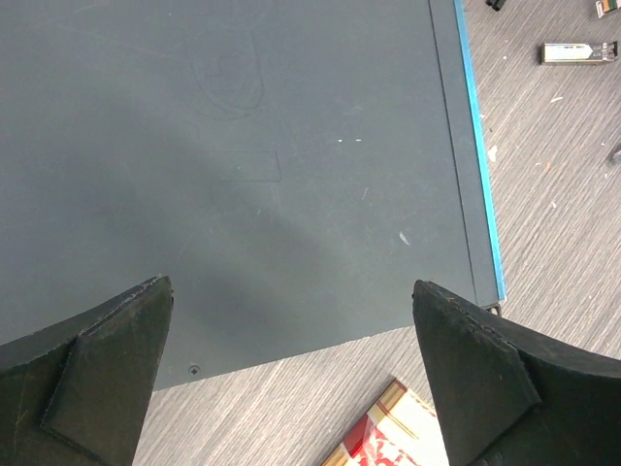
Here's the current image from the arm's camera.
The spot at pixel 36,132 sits 200 millimeters from the camera.
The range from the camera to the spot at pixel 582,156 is 315 millimeters.
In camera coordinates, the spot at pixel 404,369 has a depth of 295 millimeters.
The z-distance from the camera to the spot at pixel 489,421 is 92 millimeters.
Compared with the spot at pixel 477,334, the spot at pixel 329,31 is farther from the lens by 131 millimeters.
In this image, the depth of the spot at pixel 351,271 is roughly 237 millimeters.
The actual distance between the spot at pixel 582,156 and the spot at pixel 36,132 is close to 355 millimeters.
